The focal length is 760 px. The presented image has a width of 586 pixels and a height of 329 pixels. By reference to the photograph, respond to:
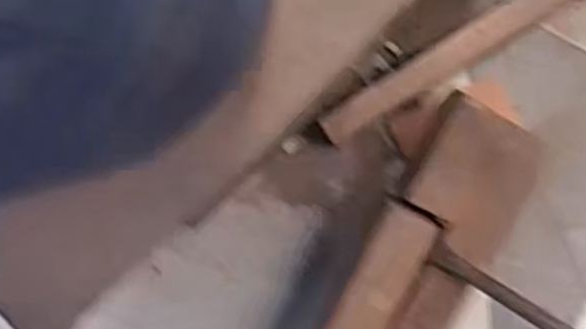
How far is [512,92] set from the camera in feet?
2.93

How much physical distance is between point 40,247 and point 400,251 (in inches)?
16.40

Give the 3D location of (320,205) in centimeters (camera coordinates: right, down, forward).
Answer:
(3.6, 5.0, 96.2)

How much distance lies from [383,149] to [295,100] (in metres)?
0.47

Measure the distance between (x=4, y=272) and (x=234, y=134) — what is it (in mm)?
165

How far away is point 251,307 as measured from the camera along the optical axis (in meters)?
1.00

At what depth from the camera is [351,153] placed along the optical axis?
94.1 centimetres

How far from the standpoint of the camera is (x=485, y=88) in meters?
0.90

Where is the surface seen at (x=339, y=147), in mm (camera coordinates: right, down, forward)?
(58, -21, 939)

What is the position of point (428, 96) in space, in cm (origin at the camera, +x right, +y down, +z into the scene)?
(16.6, -8.3, 91.7)

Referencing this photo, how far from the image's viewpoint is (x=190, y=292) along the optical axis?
3.314ft

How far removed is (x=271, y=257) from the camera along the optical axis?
0.99 metres

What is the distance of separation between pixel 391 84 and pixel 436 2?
0.12m

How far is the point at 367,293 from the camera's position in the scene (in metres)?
0.85

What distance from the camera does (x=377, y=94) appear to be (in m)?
0.93

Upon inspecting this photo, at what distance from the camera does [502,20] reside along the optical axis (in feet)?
2.89

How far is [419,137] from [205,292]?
332 millimetres

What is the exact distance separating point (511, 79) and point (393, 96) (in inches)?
5.76
